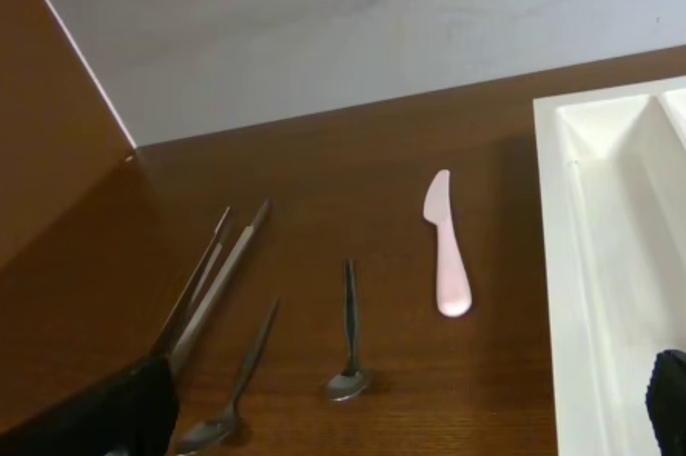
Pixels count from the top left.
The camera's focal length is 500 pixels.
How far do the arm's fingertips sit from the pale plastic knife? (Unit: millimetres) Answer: 224
